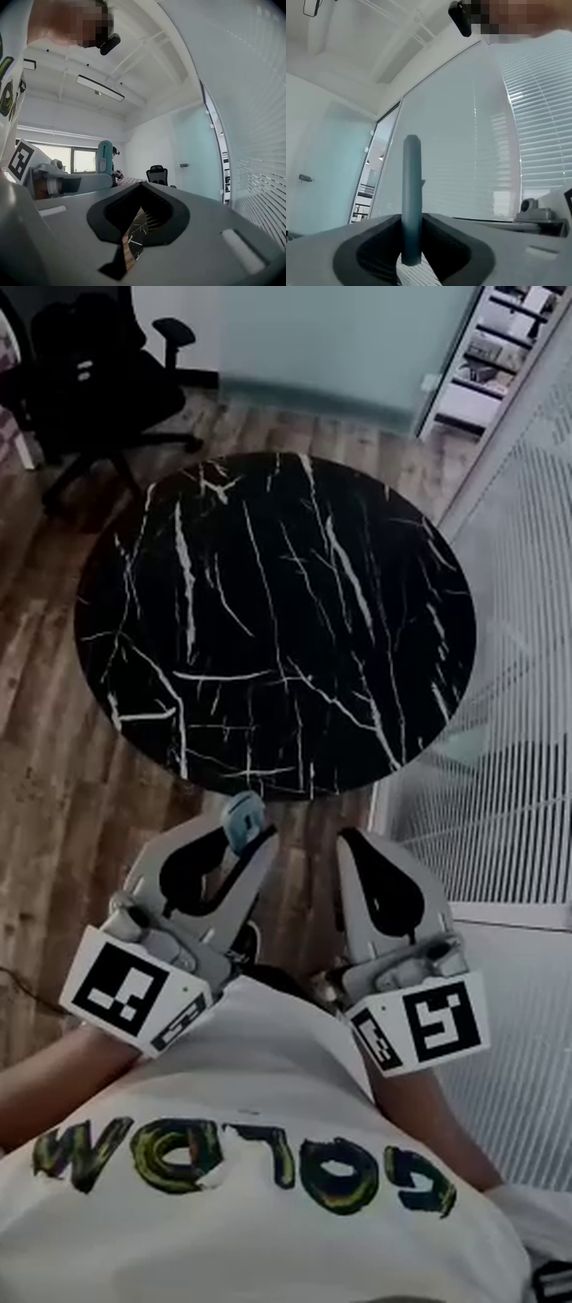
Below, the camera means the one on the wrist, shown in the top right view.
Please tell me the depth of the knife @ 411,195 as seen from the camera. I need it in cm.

The camera is 9.6cm from the knife @ 411,195.

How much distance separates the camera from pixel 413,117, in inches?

That's 44.3in.

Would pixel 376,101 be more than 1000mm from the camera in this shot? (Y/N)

Y

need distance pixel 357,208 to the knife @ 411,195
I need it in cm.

Somewhere around 259.3cm.

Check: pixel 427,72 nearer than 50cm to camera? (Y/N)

N

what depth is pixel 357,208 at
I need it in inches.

The depth is 74.8in.

